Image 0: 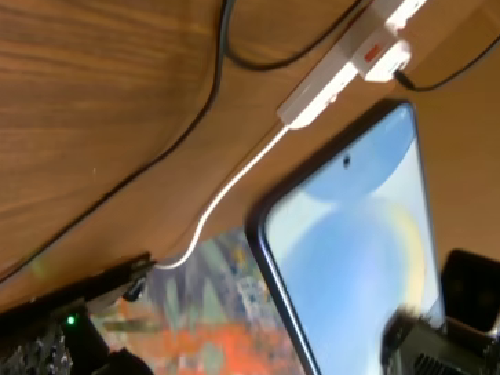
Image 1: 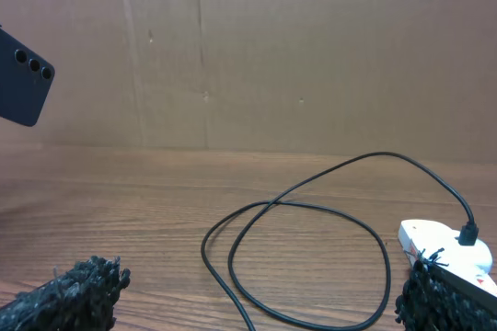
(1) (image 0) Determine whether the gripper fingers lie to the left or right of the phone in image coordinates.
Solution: left
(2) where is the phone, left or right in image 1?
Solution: left
